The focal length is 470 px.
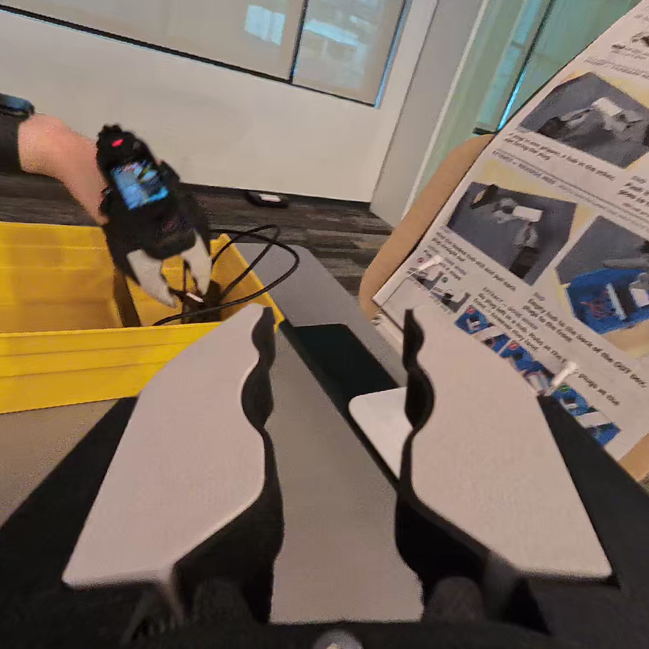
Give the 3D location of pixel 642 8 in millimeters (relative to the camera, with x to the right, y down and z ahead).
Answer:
(317, -311, 455)

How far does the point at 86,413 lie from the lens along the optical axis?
480 mm

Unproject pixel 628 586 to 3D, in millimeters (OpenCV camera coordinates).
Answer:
(40, 34, 58)

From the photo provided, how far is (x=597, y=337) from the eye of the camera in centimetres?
36.3

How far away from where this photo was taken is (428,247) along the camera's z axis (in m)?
0.50

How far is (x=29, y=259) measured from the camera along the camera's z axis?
0.57 m

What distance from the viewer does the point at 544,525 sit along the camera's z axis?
0.07 metres

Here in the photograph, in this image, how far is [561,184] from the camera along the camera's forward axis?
41.5 centimetres

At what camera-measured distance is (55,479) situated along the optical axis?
77mm

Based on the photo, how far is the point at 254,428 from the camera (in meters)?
0.09

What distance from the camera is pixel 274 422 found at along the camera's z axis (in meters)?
0.54
